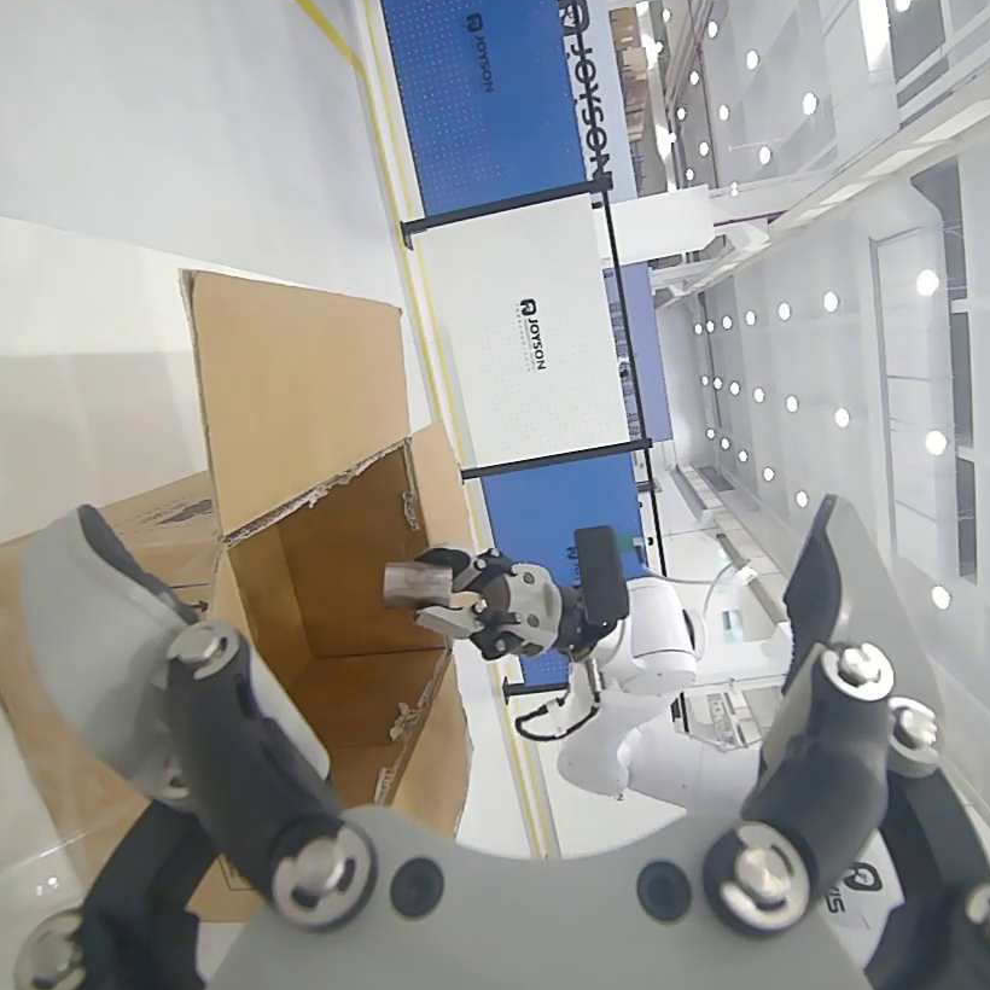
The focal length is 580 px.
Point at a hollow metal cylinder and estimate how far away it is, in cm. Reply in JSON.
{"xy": [406, 586], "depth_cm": 44.4}
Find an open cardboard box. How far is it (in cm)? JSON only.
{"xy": [301, 401], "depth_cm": 30.0}
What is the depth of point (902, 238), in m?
4.845
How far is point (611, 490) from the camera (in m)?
2.739
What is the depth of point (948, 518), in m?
5.006
